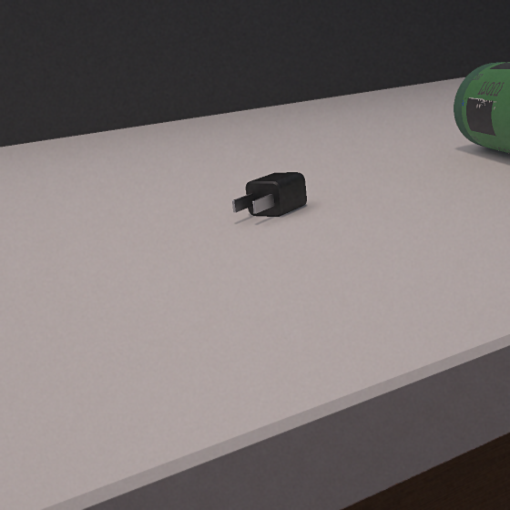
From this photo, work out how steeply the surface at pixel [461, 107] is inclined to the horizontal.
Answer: 85°
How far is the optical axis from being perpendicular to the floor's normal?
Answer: 16°
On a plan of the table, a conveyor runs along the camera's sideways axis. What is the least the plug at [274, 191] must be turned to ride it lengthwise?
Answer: 55°
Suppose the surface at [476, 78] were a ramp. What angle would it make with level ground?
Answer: 44°
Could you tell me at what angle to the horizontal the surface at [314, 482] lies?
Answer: 90°
